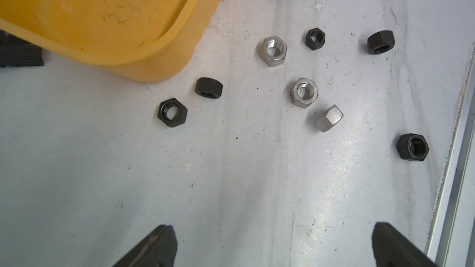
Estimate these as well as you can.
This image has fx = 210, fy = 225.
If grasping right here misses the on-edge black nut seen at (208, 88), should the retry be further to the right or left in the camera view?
left
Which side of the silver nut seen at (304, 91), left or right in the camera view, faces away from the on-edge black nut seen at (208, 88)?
right
